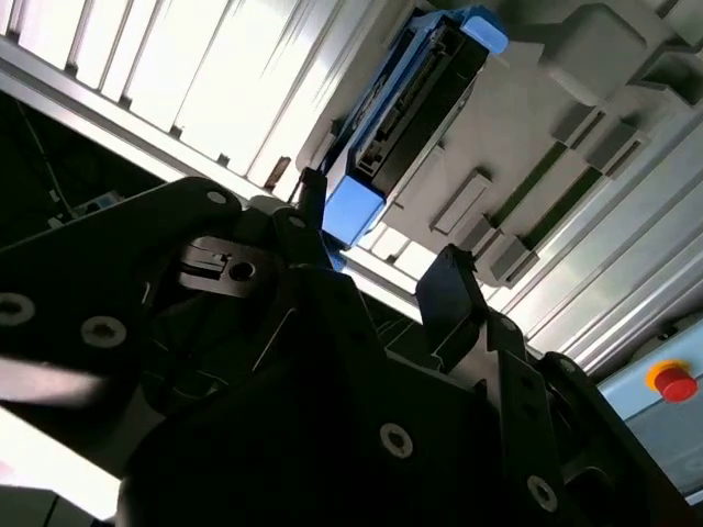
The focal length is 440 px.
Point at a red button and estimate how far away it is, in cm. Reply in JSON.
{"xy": [677, 387], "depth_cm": 36.8}
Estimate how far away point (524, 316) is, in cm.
40.3
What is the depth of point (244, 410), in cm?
6.6
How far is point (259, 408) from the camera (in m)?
0.068
